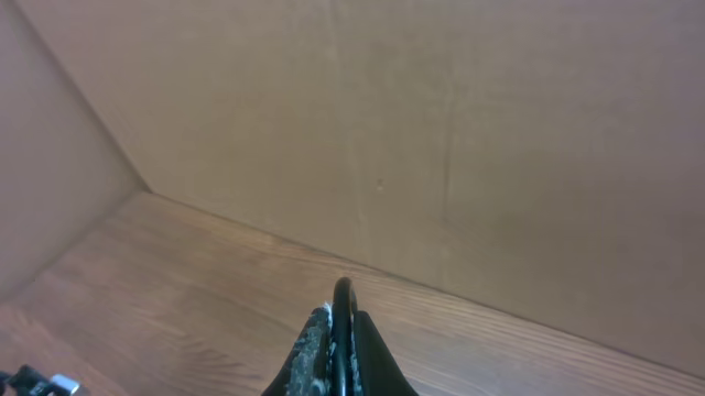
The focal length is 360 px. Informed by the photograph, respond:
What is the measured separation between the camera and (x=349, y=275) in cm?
69.6

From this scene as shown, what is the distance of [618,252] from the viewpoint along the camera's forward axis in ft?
1.350

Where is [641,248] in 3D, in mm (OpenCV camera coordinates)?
(325, 58, 393)

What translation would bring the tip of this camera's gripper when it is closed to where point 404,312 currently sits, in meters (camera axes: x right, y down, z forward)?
(0.097, 0.169, 0.527)

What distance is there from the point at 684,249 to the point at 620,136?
0.156 meters

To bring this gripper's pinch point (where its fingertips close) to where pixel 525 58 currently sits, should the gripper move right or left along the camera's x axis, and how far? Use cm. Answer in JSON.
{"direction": "right", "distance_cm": 16.0}

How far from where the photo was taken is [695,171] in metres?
0.316

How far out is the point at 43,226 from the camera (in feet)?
2.816

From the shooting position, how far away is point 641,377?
0.491m

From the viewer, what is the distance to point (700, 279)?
0.386 m

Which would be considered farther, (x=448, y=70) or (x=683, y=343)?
(x=683, y=343)

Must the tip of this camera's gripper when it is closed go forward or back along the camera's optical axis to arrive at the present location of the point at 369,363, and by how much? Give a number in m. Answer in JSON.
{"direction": "back", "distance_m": 0.030}

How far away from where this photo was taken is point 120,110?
76.5 centimetres

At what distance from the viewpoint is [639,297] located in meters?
0.441

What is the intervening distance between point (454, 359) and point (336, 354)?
1.814ft

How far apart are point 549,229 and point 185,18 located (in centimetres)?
55.2

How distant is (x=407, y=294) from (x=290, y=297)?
22.1 cm

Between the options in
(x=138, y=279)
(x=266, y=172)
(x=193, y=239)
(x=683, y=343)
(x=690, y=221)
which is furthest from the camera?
(x=193, y=239)

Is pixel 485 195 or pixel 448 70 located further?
pixel 485 195

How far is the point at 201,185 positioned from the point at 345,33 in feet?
1.867

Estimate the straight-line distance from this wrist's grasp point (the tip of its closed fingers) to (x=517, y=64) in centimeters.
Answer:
32.1

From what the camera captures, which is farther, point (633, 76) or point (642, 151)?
point (642, 151)

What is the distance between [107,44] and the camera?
2.035 ft

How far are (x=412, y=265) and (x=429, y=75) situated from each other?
0.357 metres

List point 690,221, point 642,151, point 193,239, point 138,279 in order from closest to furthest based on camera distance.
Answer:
point 642,151, point 690,221, point 138,279, point 193,239

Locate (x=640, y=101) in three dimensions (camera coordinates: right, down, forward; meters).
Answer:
(0.247, -0.080, 0.300)

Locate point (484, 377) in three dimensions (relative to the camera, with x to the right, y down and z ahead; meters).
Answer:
(0.200, 0.270, 0.525)
